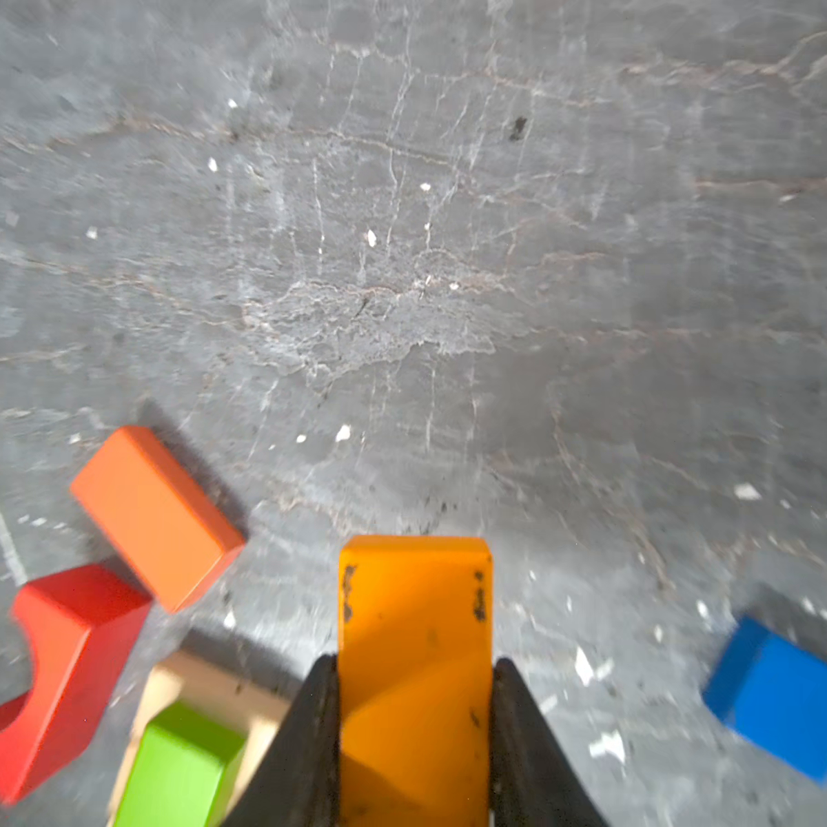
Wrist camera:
If the red-orange block seen at 178,541 were picked up and set down at the yellow bar, it would have traveled across the image to the right.
The red block seen at 76,613 is offset from the yellow bar seen at 416,584, in the camera's directions, by 4.4 inches left, 1.3 inches down and 2.7 inches forward.
the depth move for the yellow bar to reach the red-orange block seen at 178,541, relative to the camera, is farther
